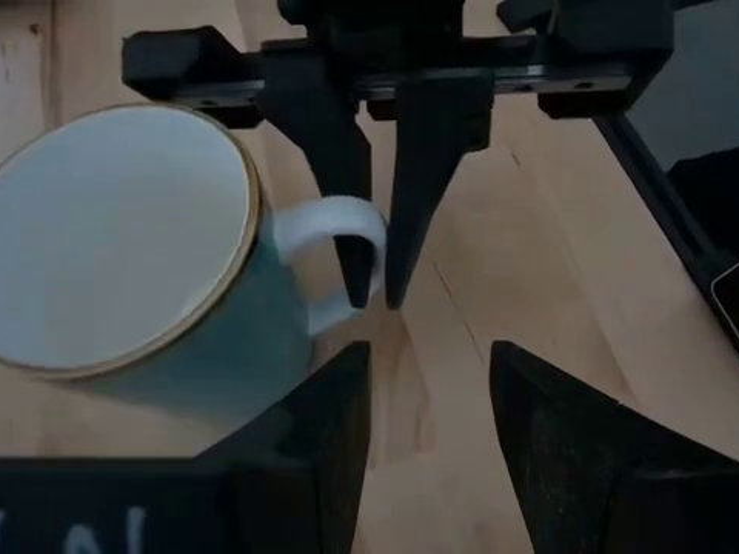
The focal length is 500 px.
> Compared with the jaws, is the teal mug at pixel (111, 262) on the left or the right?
Left
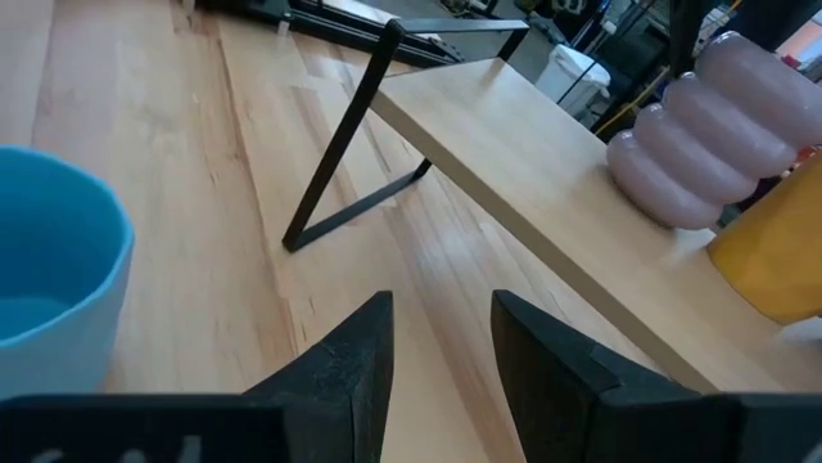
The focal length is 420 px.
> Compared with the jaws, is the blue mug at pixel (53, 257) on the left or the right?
Left
